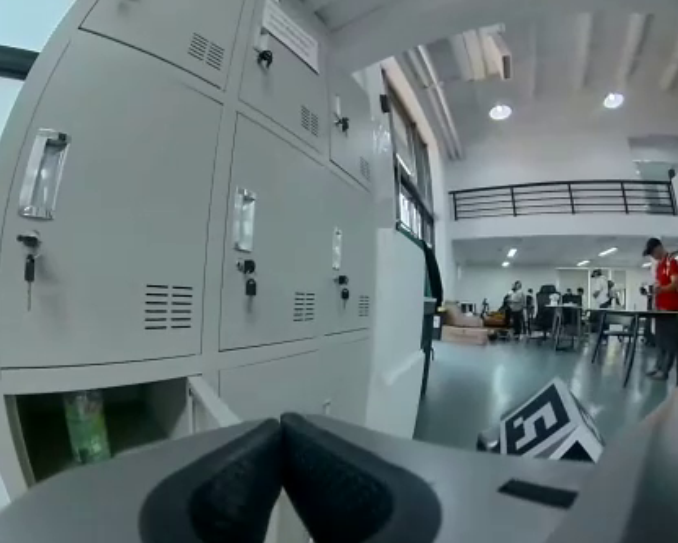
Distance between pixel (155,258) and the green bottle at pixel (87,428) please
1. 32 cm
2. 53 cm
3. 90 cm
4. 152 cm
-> 1. 32 cm
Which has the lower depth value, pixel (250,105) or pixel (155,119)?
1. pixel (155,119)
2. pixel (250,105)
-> 1. pixel (155,119)
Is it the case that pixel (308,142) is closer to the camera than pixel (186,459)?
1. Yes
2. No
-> 2. No
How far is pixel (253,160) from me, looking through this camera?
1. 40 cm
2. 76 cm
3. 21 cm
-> 1. 40 cm
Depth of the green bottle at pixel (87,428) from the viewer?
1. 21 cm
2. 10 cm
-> 1. 21 cm
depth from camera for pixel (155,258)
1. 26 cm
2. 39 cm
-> 1. 26 cm
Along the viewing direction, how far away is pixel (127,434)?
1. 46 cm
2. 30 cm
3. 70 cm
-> 2. 30 cm
